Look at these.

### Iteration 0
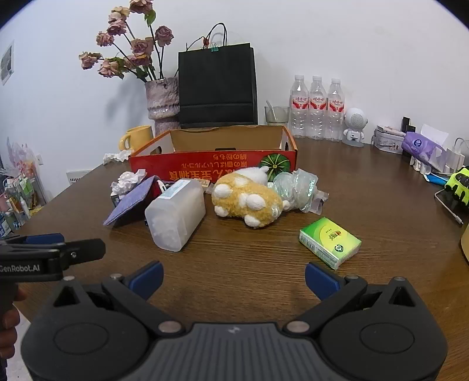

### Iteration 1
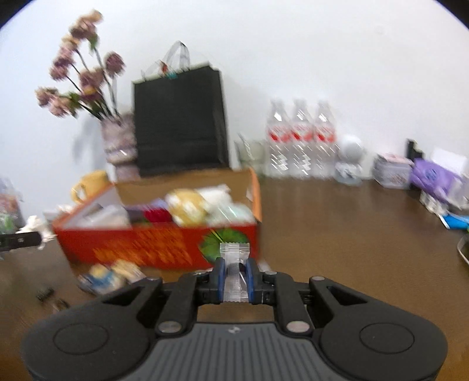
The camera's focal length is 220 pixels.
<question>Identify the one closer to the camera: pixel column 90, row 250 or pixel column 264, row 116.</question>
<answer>pixel column 90, row 250</answer>
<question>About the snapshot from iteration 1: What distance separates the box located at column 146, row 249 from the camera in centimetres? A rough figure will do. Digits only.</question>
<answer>26</answer>
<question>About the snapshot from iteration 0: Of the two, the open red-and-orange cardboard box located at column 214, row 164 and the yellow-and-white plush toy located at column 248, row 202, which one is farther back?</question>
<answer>open red-and-orange cardboard box</answer>
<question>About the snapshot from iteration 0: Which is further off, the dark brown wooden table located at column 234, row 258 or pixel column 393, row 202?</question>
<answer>pixel column 393, row 202</answer>
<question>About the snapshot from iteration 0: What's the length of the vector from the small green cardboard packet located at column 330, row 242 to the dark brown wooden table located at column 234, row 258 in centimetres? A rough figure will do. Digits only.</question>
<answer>12</answer>
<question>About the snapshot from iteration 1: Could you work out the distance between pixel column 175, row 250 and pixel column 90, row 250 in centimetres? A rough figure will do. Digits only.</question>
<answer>15</answer>
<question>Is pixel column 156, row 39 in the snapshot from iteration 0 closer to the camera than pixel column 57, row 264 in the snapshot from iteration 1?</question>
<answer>no</answer>
